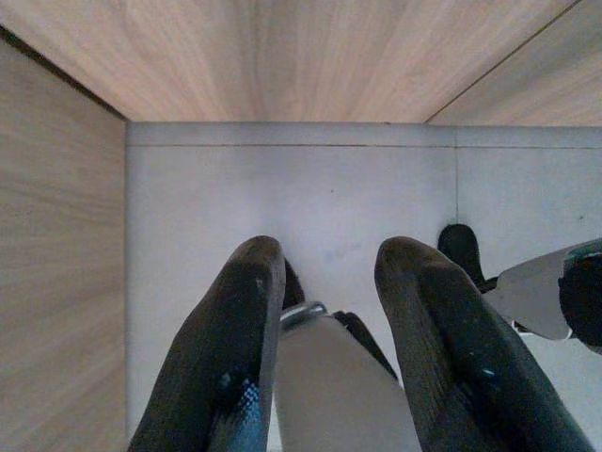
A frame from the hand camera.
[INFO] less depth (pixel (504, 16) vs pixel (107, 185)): Pixel (504, 16)
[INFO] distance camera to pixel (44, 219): 403mm
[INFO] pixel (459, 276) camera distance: 73mm
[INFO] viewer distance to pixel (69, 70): 406mm
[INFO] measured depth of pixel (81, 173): 476mm
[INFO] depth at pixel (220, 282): 72mm
